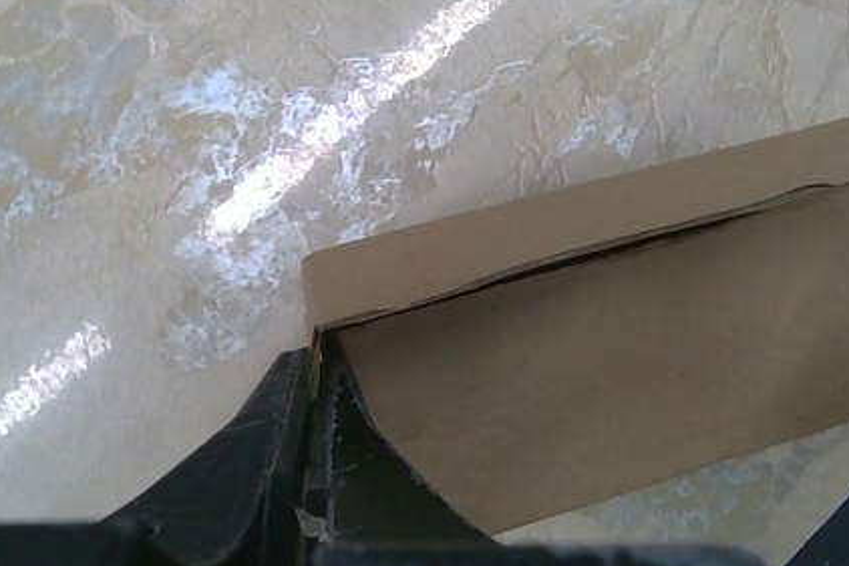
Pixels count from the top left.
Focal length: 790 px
The separation between the fingertips and the plain brown cardboard paper box at (580, 345) measures 2 inches.
